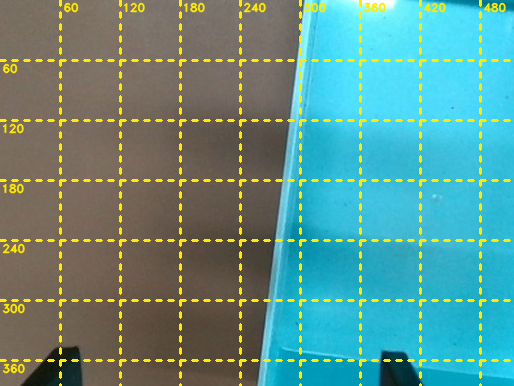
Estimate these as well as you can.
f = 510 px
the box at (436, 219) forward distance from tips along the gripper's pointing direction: 235 millimeters
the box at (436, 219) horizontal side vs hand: right
